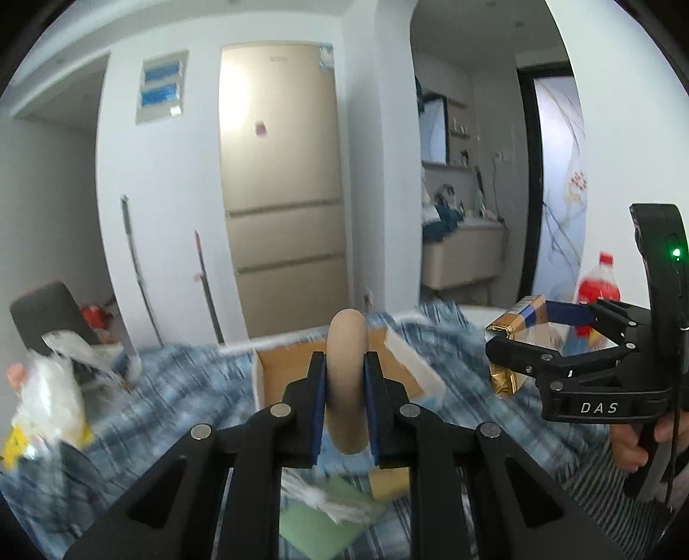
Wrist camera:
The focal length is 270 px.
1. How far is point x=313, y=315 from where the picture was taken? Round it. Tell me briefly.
In camera coordinates, point x=313, y=315 has a depth of 4 feet.
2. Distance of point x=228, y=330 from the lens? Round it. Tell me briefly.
Looking through the camera, point x=228, y=330 is about 5 feet away.
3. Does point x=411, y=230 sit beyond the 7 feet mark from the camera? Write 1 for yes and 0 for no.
0
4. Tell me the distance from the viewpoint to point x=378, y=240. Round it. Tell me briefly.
From the lens, point x=378, y=240 is about 5 feet away.
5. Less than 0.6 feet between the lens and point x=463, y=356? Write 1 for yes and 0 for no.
0
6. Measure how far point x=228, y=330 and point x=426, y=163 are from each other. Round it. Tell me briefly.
From point x=228, y=330 to point x=426, y=163 it is 6 feet.
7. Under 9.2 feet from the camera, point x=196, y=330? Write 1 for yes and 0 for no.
1
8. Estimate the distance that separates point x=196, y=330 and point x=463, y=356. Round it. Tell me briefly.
Point x=196, y=330 and point x=463, y=356 are 6 feet apart.
